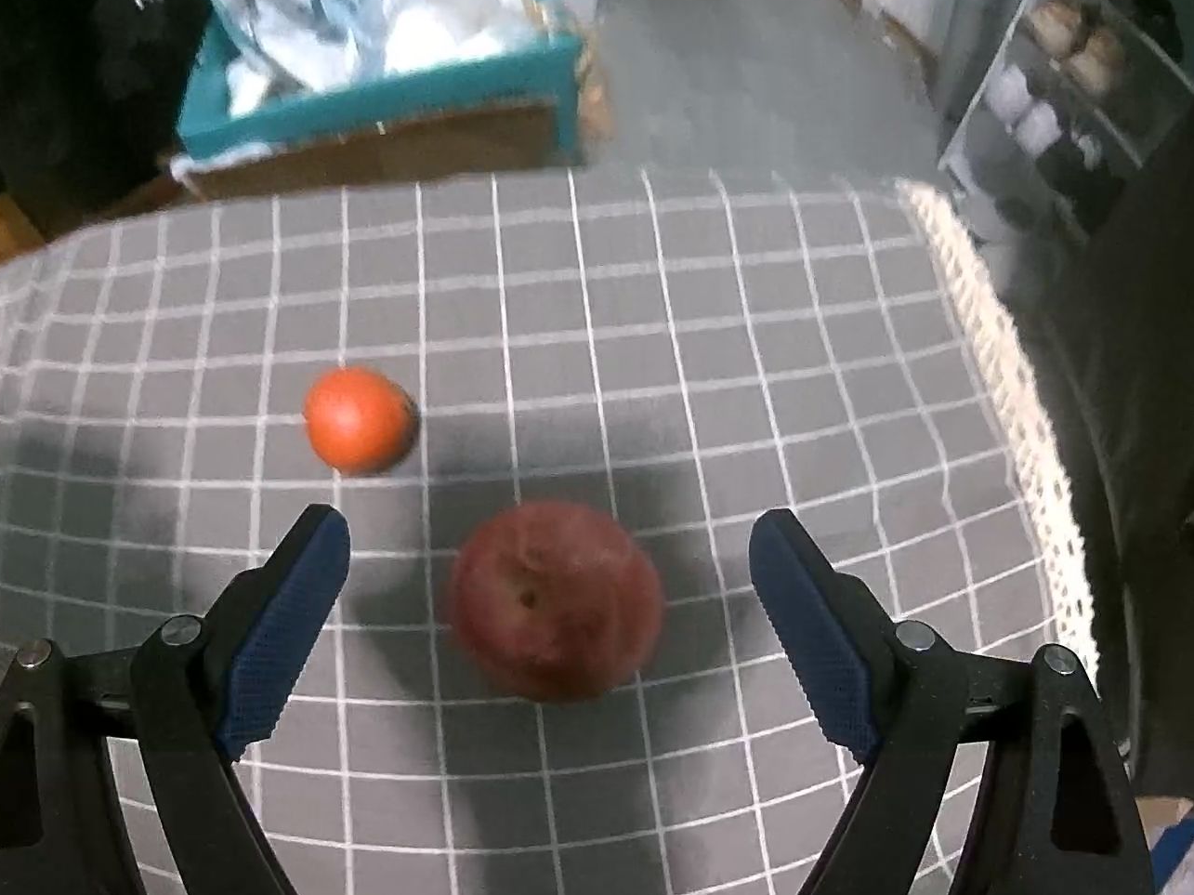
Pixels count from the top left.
Do you know how wide the small round orange tangerine at x=359, y=414 is (centimetres)? 4.6 cm.
Checking: how far is the teal box at x=544, y=71 from my camera right now (centimetres)? 42.7 cm.
I need to know which is nearer the camera, the round red apple at x=555, y=596 or the small round orange tangerine at x=359, y=414. The round red apple.
